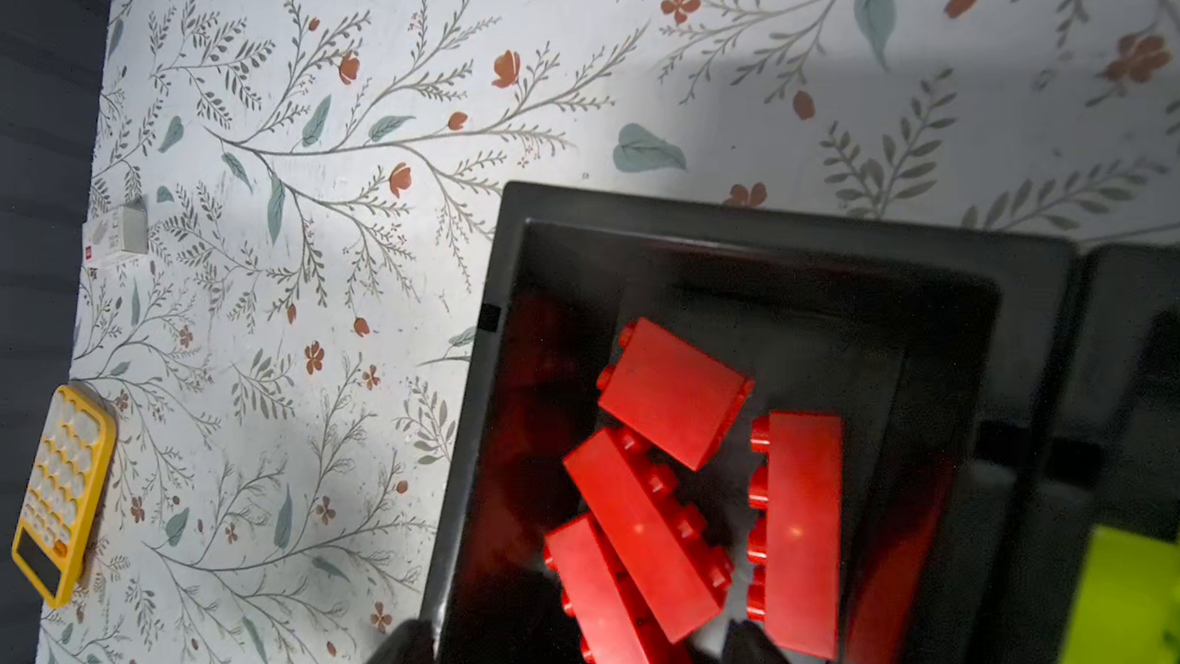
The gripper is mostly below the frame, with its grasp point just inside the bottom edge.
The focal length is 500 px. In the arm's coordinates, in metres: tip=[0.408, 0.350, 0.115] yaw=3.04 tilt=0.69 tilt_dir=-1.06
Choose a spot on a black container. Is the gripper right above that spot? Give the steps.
Black container: at (1167, 432)
Where the gripper would land: (674, 561)
Error right in the picture ≈ 0.125 m
Error up in the picture ≈ 0.039 m
Picture right, in the arm's axes = (cos(yaw), sin(yaw)) = (cos(3.04), sin(3.04)) = (-0.995, 0.101)
Picture up, in the arm's axes = (-sin(yaw), cos(yaw)) = (-0.101, -0.995)
Move = error right × picture right + error up × picture up = 0.125 × (-0.995, 0.101) + 0.039 × (-0.101, -0.995) = (-0.128, -0.026) m
New position = tip + move = (0.408, 0.350) + (-0.128, -0.026) = (0.280, 0.324) m
Distance to move = √((-0.128)² + (-0.026)²) = 0.131 m
Lined up (within 0.02 m)? 0.131 ≥ 0.02, so no
